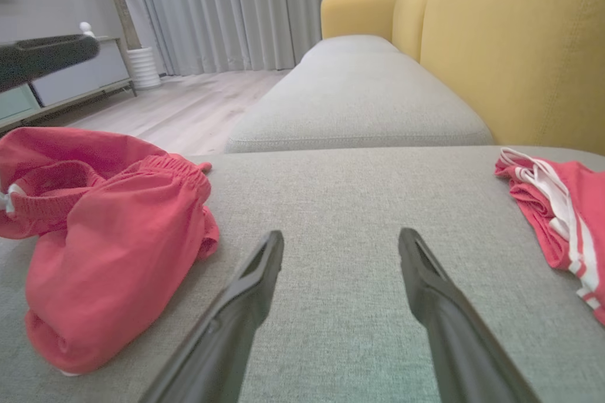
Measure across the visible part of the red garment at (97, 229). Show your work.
Physical size ~ 12.5 cm
Opposite edges: (32, 259), (208, 180)
Size in the image = sqrt((208 - 32)**2 + (259 - 180)**2) = 193 px
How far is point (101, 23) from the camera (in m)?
2.481
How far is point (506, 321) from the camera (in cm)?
16.5
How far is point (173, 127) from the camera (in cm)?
176.9
